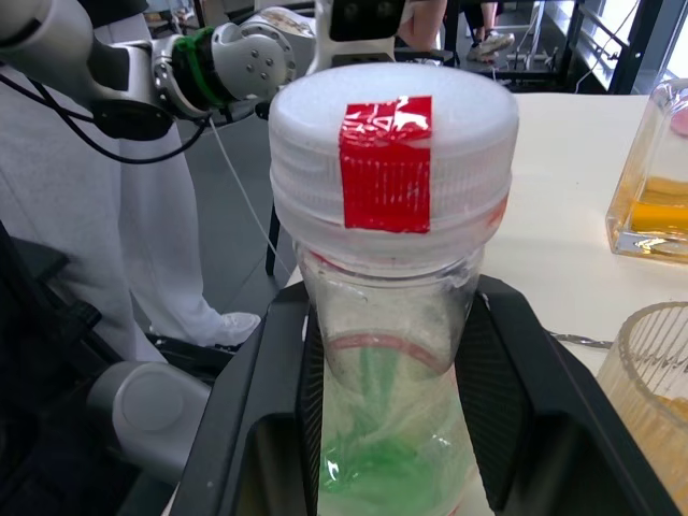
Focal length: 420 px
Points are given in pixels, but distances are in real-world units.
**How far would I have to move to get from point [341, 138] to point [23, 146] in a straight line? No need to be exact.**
69cm

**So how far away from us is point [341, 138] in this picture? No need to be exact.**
5cm

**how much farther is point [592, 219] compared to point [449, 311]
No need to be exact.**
29cm

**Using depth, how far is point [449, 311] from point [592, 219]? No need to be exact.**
36cm

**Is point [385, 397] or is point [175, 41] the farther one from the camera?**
point [175, 41]

